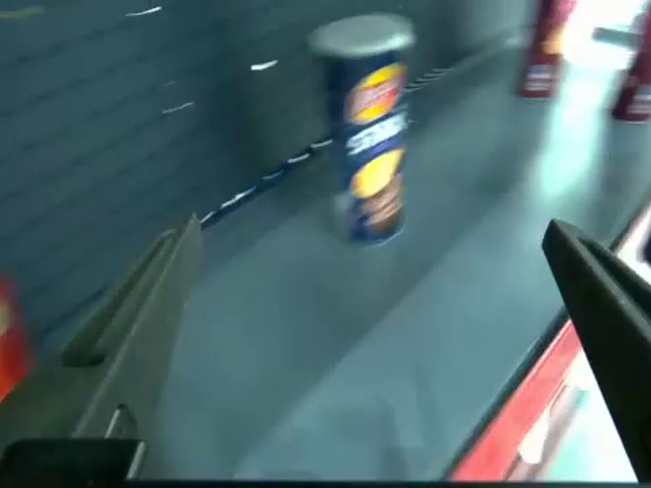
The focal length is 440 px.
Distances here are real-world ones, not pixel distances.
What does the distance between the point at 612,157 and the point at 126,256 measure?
0.54 meters

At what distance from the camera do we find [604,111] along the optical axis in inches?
23.72

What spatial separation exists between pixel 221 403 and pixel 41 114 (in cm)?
24.0

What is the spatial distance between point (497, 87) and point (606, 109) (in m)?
0.15

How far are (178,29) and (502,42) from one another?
0.58 m

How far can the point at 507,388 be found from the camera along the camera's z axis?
32.8cm

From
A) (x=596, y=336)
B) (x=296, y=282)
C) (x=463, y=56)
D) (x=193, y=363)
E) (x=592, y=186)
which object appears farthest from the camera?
(x=463, y=56)

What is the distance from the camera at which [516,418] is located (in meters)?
0.32

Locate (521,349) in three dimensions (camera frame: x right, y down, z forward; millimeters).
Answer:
(156, 84, 350)

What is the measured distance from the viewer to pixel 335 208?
50.7 cm

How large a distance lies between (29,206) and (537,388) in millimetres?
392

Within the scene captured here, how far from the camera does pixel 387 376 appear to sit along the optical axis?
1.148 feet

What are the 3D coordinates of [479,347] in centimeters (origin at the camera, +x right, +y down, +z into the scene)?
(12.4, 8.4, 35.7)

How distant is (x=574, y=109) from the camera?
24.26 inches

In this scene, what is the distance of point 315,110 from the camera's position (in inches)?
19.26

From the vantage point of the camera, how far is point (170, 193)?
1.294 feet

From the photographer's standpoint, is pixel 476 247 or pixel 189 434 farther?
pixel 476 247

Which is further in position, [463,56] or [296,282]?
[463,56]

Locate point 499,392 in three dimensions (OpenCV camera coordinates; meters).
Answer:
(0.129, 0.110, 0.326)

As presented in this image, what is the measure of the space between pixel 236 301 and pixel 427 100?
39.3cm

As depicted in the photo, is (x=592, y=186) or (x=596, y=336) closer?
(x=596, y=336)

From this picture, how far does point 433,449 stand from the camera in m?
0.30

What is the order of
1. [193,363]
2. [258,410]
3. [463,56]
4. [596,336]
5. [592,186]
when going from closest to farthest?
[596,336] < [258,410] < [193,363] < [592,186] < [463,56]
